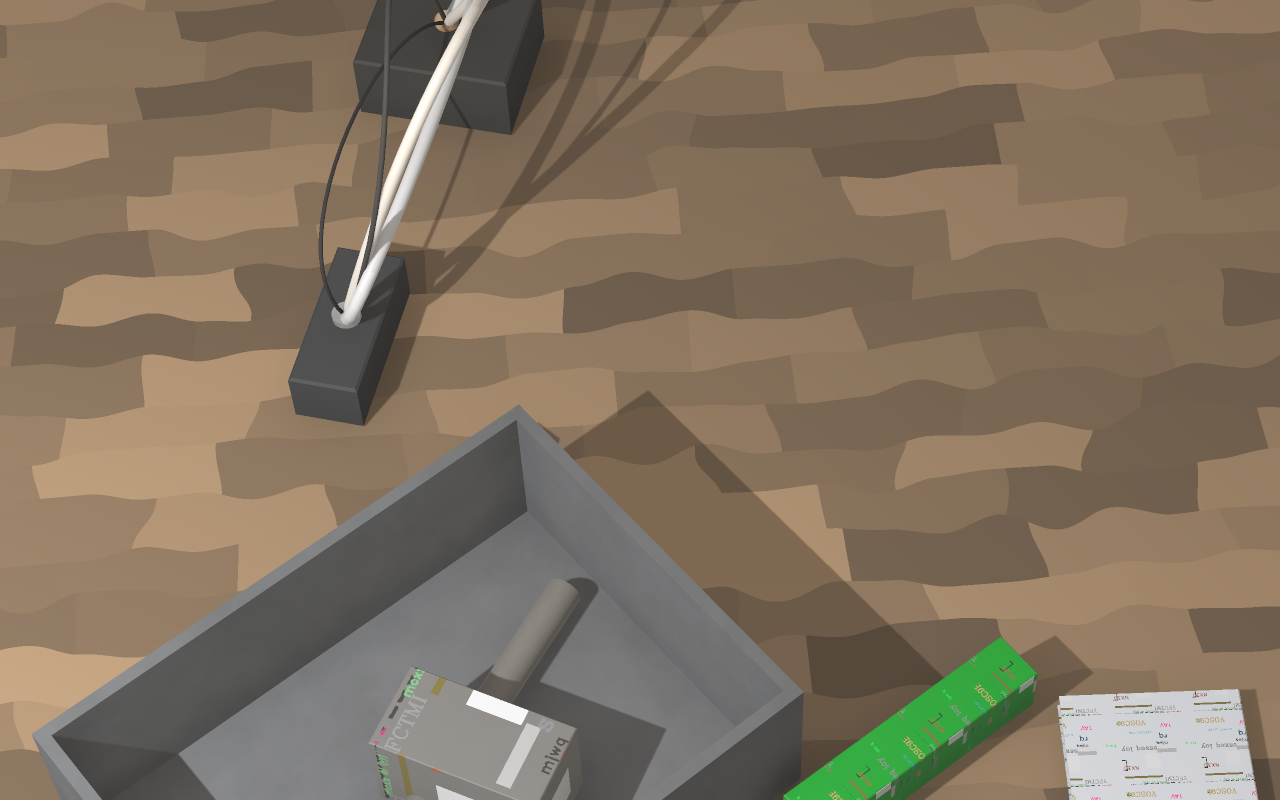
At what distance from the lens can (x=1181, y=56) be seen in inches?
87.85

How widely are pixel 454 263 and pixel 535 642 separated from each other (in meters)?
0.366

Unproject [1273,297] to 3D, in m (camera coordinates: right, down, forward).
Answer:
(0.484, -0.078, 2.087)

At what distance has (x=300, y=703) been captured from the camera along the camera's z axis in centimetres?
190.6

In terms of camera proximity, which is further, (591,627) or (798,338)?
(798,338)

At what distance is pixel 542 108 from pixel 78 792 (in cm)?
73.9

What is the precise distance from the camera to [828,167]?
217.5 centimetres

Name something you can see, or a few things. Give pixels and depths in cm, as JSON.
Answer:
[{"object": "box", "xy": [470, 746], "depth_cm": 179.4}]

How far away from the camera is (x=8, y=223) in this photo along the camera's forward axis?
2.168m

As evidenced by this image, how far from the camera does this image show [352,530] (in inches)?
72.76

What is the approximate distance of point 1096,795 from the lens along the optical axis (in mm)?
1834

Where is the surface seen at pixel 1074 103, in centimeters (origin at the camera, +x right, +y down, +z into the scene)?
(35.1, -24.0, 220.6)

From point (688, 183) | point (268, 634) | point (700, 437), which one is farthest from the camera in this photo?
point (688, 183)

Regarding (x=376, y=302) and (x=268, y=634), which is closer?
(x=268, y=634)

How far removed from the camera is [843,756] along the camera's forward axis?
1822 millimetres

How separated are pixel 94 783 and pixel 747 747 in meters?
0.444

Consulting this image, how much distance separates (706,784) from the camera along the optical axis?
1.757 m

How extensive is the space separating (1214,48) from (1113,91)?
0.320 feet
